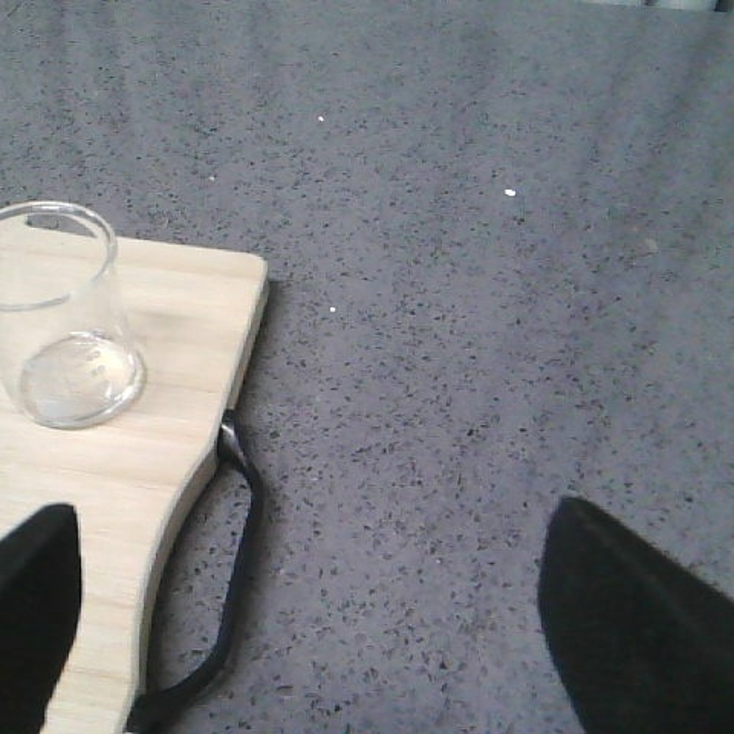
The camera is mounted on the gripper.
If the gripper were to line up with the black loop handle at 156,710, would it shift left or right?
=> left
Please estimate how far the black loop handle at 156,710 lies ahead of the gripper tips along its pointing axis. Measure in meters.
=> 0.054 m
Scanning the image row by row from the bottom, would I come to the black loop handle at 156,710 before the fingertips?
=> yes
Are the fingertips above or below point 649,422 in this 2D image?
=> below
